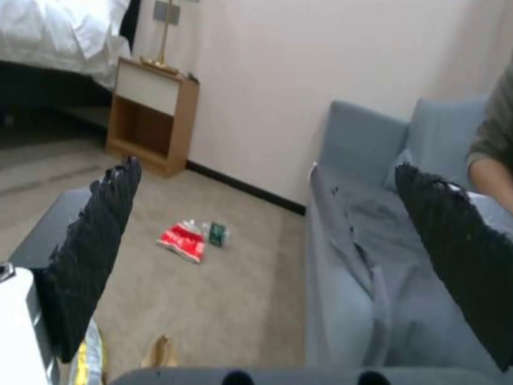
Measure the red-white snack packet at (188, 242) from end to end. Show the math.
Actual span ~ 15.9 cm
Edge pixels: (165, 230), (204, 250)
Apparent span = sqrt((204 - 165)**2 + (250 - 230)**2) = 44 px
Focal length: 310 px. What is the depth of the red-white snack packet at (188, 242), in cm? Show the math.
Distance = focal length * actual span / apparent span = 310 * 15.9 / 44 = 112.0 cm
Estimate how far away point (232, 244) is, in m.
1.32
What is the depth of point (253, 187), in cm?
203.2
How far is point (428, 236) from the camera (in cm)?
10.2
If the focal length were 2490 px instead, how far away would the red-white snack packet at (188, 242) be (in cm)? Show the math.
Distance = focal length * actual span / apparent span = 2490 * 15.9 / 44 = 899.8 cm
